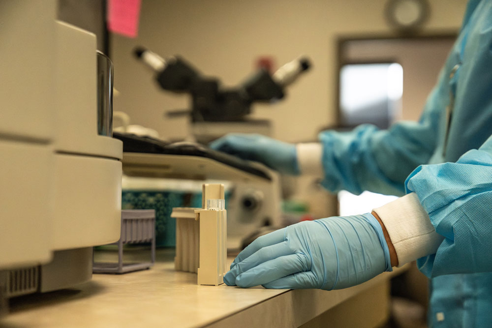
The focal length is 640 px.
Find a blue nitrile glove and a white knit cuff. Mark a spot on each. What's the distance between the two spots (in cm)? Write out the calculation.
Blue nitrile glove: at (314, 255), depth ≈ 62.9 cm
White knit cuff: at (409, 228), depth ≈ 68.2 cm
Offset in the image plane ≈ 10.9 cm
Depth offset = 68.2 - 62.9 = 5.3 cm
Straight-line distance = √(offset in the image plane² + depth offset²) = √(10.9² + 5.3²) = 12.1 cm
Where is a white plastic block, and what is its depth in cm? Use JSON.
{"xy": [203, 237], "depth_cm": 62.8}
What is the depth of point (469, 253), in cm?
66.6
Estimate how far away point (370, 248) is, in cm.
66.6
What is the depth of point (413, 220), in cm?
68.9
